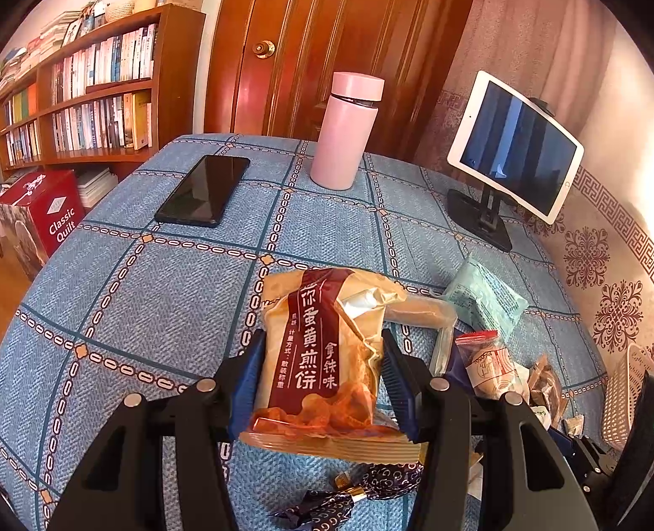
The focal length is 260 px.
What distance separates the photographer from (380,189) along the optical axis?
387 mm

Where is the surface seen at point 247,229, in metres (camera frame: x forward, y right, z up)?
(0.253, -0.080, 0.037)

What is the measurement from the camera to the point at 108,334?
0.14 m

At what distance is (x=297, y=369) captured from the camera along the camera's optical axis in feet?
0.31

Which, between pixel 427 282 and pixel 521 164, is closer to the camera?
pixel 427 282

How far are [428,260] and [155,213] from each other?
31.9 cm

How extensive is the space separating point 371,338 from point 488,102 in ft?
1.27

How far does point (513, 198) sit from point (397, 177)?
211 millimetres

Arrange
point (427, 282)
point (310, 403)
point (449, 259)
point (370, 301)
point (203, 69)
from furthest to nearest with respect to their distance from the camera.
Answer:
1. point (203, 69)
2. point (449, 259)
3. point (427, 282)
4. point (370, 301)
5. point (310, 403)

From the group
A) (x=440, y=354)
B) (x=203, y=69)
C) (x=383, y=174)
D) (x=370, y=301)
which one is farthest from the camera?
(x=203, y=69)

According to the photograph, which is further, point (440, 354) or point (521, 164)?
point (521, 164)

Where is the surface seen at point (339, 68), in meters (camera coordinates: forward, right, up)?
(0.694, 0.045, 0.666)

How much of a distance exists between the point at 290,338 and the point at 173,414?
5.7 centimetres

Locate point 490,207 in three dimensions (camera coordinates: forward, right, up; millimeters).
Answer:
(450, 337, 121)

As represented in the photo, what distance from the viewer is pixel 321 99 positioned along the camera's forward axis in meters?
0.77

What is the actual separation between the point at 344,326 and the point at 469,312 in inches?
6.95

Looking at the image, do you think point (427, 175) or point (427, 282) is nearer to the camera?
point (427, 282)

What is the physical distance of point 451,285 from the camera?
0.23m

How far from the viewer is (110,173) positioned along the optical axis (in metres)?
0.84

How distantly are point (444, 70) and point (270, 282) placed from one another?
3.183 feet

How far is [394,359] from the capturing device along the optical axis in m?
0.09

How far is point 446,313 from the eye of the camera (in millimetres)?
207

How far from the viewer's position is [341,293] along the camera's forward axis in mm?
110
